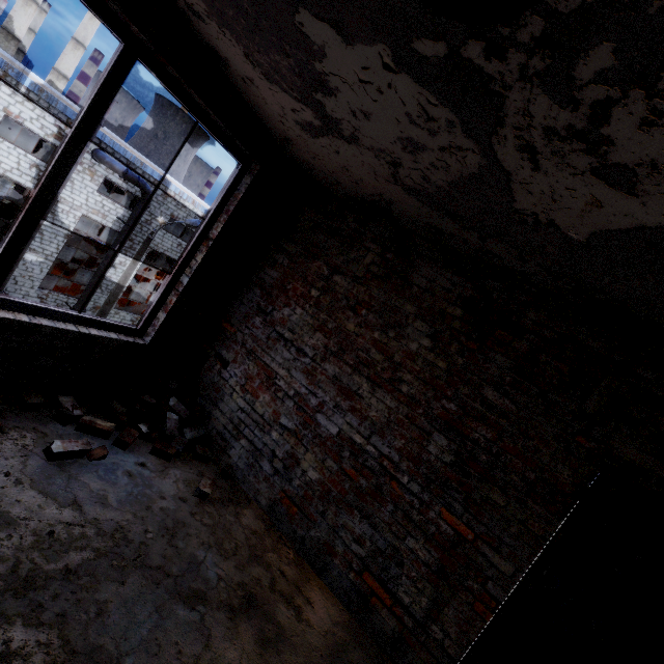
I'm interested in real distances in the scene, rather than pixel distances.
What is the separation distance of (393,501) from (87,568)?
2.20m

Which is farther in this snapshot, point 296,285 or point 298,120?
point 296,285

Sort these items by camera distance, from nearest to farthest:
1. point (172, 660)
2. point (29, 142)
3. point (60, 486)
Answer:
point (172, 660) → point (60, 486) → point (29, 142)

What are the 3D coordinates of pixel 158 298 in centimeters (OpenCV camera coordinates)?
(-181, -35, 346)

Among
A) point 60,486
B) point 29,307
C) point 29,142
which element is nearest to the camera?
point 60,486

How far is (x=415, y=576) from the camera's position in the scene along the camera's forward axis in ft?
8.93

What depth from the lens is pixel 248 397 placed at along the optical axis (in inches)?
146

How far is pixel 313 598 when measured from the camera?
9.12ft

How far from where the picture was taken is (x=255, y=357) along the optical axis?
3.79 metres

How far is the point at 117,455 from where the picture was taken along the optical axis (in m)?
2.89

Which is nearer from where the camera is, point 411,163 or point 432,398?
point 411,163

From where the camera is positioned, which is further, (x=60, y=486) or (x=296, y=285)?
(x=296, y=285)

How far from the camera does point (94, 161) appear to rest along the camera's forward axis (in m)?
18.2

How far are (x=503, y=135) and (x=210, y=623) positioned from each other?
127 inches

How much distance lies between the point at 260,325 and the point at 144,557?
2315 mm

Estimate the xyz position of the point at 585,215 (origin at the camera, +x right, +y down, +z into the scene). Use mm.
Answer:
(1292, -594, 1690)

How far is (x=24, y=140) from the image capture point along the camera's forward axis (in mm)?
28047

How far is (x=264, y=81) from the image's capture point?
96.0 inches

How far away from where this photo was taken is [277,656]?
218cm

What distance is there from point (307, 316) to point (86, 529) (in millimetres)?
2458

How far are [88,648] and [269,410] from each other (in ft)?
6.97

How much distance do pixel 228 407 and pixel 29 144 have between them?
1529 inches

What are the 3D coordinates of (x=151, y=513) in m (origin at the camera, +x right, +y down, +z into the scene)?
(-1.40, 1.41, 2.58)
